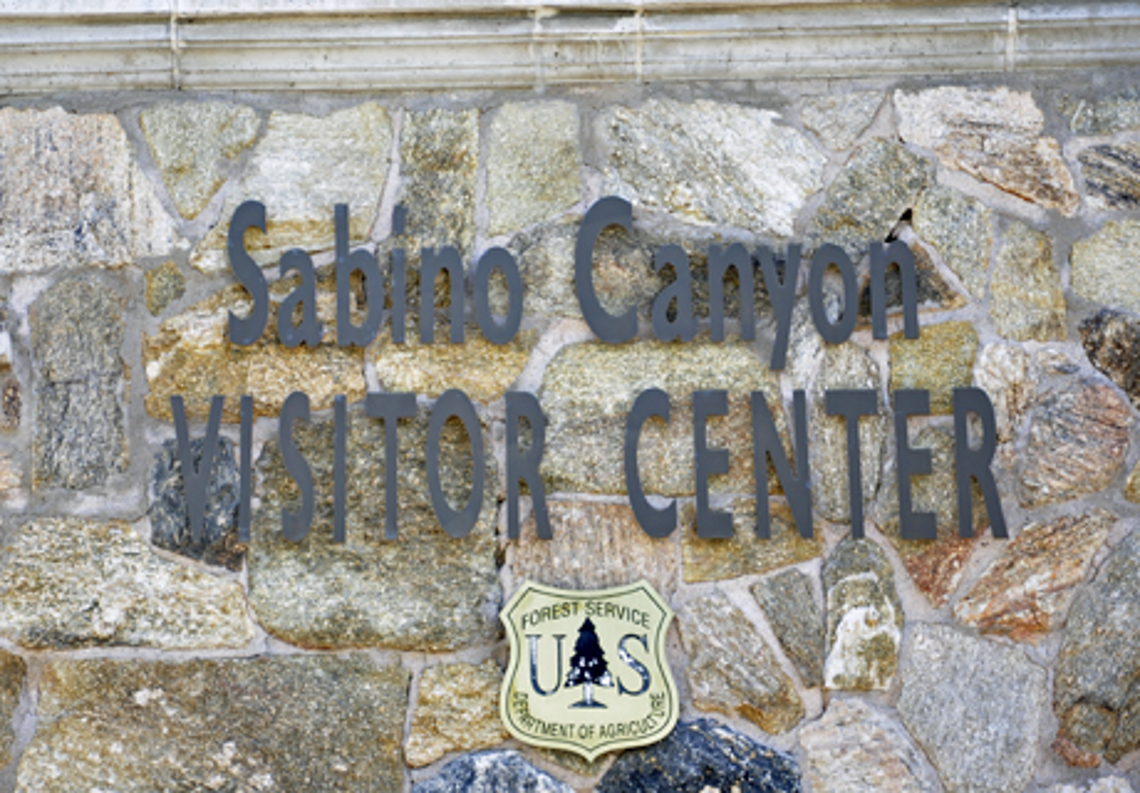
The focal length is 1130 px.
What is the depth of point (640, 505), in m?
2.539
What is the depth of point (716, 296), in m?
2.617
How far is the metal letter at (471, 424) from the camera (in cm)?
253.3
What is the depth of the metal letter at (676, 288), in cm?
261.1
